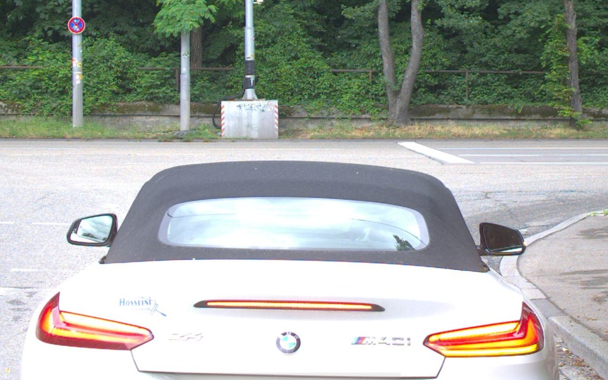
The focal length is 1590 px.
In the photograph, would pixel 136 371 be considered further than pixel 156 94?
No

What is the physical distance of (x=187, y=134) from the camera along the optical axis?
128 ft

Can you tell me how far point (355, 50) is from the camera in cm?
4379

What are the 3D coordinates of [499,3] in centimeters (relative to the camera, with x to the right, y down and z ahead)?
(519, -492, 4190)

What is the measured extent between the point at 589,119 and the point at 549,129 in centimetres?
108

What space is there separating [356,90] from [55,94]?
782cm

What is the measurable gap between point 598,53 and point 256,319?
36.2m

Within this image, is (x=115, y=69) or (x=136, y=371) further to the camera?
(x=115, y=69)

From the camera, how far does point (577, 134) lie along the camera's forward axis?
39583mm

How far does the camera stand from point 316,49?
41211mm

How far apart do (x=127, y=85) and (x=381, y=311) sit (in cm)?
3645

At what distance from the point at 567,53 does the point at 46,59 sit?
13.6 metres

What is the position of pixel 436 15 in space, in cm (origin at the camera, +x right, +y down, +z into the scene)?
(374, -492, 4477)

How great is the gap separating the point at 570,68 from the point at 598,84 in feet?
5.67

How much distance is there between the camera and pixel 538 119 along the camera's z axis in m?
40.9

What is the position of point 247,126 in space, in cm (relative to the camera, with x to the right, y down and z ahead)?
(-141, -156, 3935)

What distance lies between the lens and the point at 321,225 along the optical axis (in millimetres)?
4988

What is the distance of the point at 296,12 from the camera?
41.2 m

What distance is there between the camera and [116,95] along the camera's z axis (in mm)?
41076

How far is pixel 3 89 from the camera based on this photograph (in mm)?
41490
